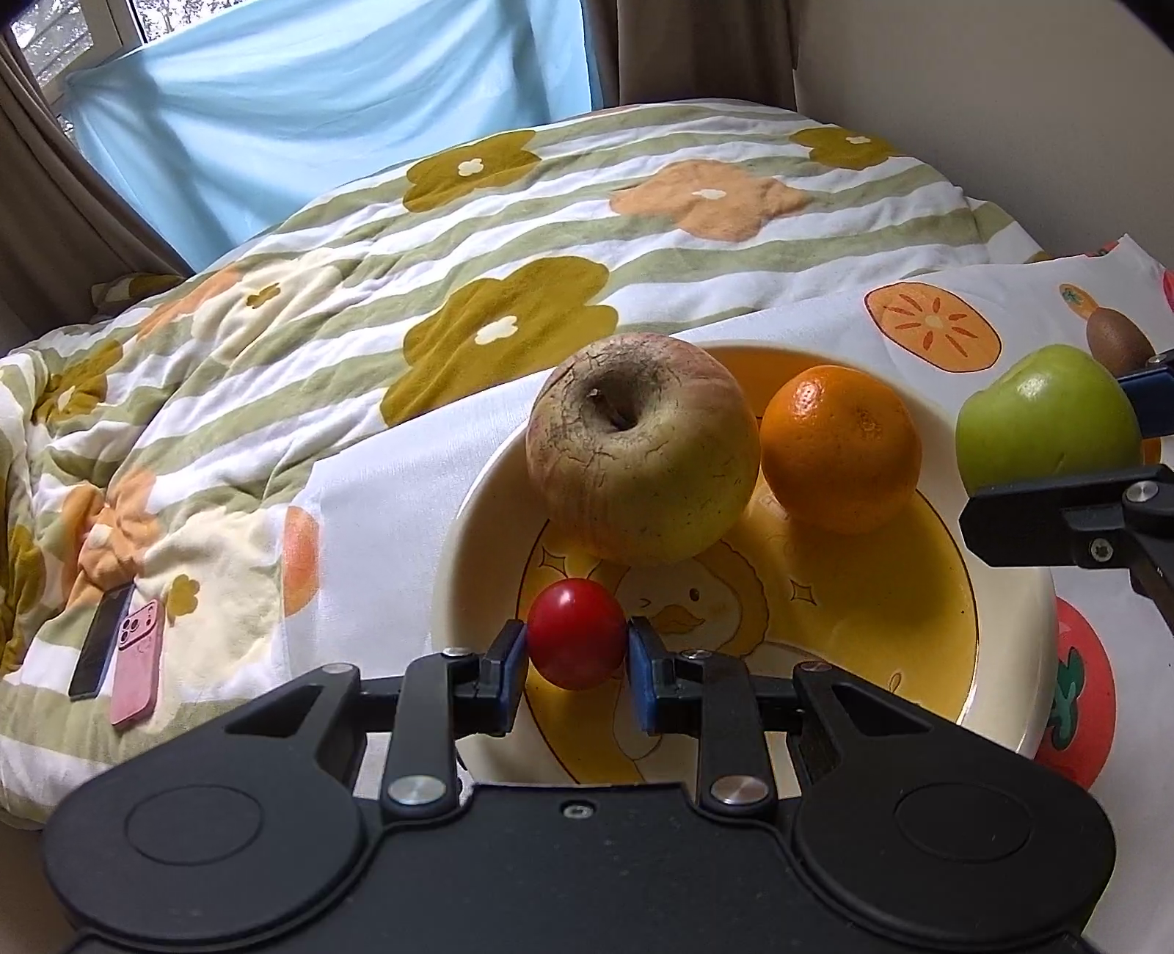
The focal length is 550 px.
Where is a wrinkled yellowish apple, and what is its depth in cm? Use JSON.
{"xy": [639, 445], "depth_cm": 14.3}
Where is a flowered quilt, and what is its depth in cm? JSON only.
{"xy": [441, 243], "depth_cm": 73.4}
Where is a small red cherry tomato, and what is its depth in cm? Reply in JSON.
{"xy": [577, 633], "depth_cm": 13.8}
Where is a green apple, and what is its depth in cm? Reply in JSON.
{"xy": [1046, 426], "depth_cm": 8.2}
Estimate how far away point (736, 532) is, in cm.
18.8
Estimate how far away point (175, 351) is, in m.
0.683
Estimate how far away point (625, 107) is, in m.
0.935
